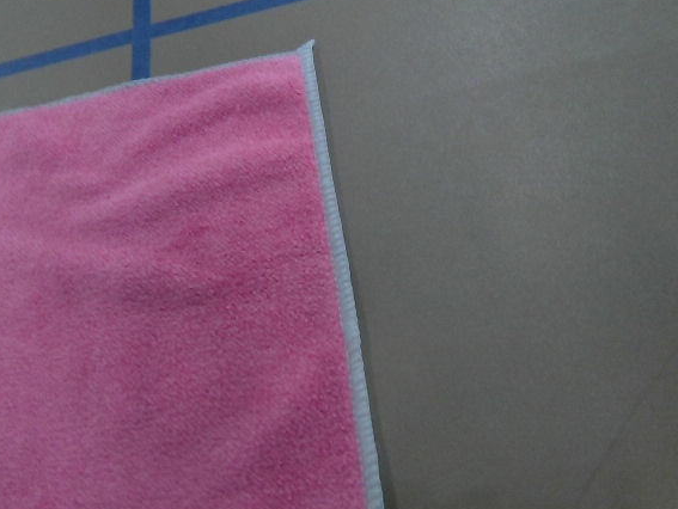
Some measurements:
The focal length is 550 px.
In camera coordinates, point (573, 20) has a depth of 0.238 m.
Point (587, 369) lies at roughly 0.189 m from the camera.
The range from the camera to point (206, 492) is 0.193 m.
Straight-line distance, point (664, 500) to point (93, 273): 0.222 m.
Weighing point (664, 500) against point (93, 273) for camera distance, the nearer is point (664, 500).
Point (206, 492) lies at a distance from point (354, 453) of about 0.054 m.
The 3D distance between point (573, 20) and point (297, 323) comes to 0.175 m.
